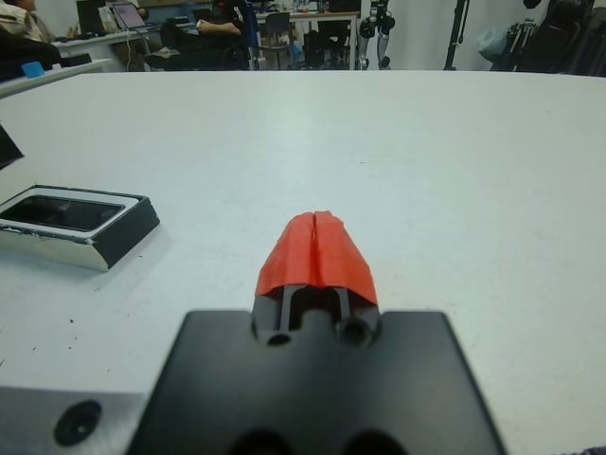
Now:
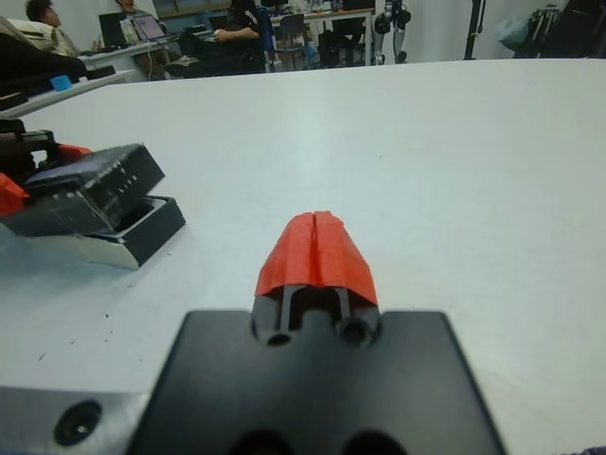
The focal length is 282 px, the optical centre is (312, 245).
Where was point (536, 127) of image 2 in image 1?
[509, 139]
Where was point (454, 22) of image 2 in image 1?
[437, 31]
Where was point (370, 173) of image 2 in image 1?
[351, 178]
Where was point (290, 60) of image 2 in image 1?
[274, 58]
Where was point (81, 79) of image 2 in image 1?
[55, 66]
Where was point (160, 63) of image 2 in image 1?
[139, 54]
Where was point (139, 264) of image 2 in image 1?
[109, 266]
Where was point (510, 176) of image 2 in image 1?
[484, 186]
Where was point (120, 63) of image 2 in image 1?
[97, 52]
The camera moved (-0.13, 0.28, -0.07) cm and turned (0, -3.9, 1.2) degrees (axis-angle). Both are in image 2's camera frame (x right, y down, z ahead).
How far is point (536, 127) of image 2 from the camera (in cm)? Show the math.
In image 1: (509, 139)
Lens distortion: small
With the camera's turn undone = (509, 139) rotated by (0, 3.9, -1.2) degrees = (537, 129)
Disparity in y = 129 − 127 = 2 px, too small to triangulate
Depth by eye ≈ 27.9 cm
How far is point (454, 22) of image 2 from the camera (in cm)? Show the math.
In image 1: (437, 31)
Lens distortion: small
With the camera's turn undone = (437, 31) rotated by (0, 3.9, -1.2) degrees = (456, 21)
Disparity in x = 456 − 454 = 2 px, too small to triangulate
Depth by eye ≈ 240.6 cm
